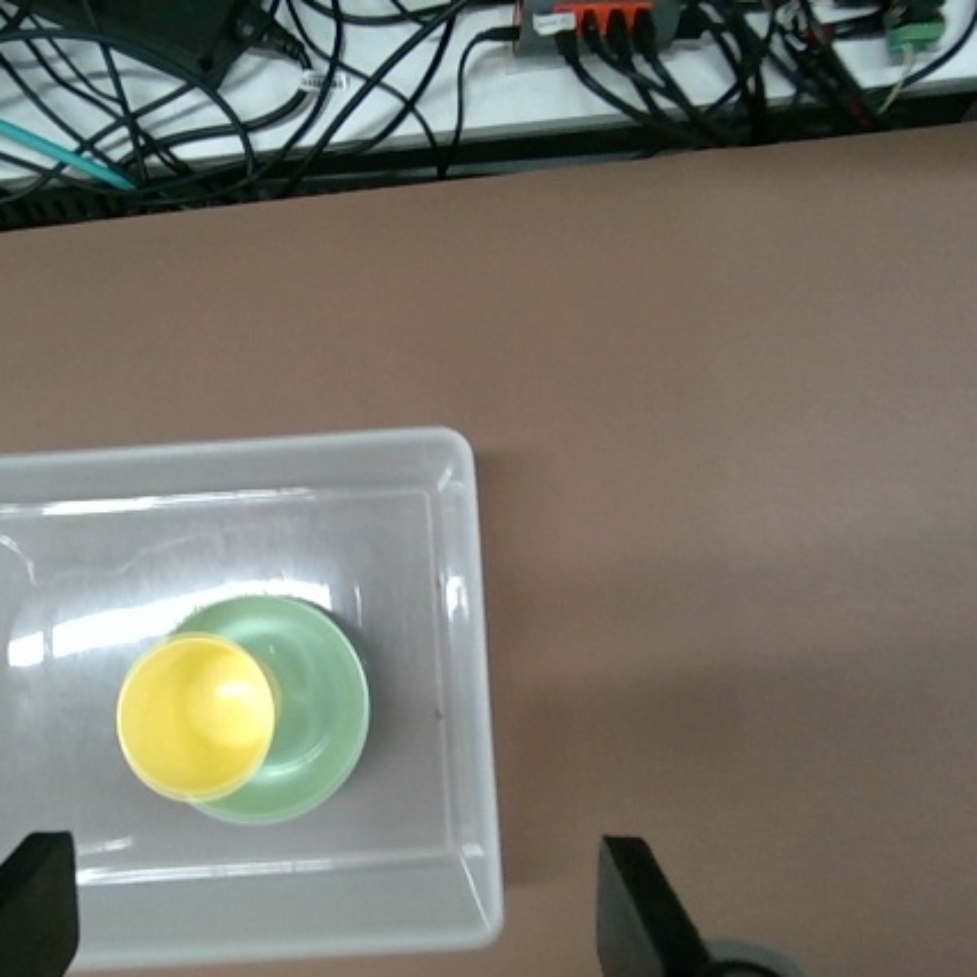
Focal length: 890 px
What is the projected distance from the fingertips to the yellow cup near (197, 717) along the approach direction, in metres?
Still 0.254 m.

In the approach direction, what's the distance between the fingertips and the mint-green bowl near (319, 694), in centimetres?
29.9 cm from the fingertips.

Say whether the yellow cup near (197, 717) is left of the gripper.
Yes.

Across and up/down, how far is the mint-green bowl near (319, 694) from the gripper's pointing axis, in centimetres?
You'd move 2.9 cm to the left and 3.7 cm down.

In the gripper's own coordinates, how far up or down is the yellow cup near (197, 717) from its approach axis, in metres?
The gripper's vertical error to the yellow cup near (197, 717), expressed in its own frame, is 0.038 m down.

